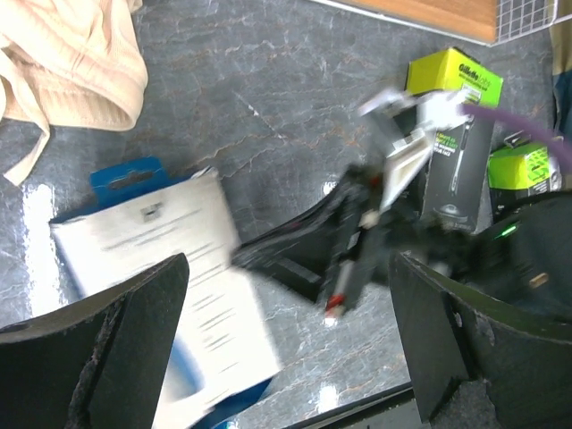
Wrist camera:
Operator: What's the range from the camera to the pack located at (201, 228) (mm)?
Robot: ~268 mm.
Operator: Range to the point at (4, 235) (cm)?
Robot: ~23.6 cm.
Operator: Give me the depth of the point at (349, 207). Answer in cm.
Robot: ~22.0 cm.
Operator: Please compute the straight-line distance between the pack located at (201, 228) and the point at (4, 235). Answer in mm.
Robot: ~131 mm.
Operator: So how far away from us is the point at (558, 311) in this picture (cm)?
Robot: ~15.4 cm.
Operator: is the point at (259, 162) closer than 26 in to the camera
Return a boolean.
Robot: True
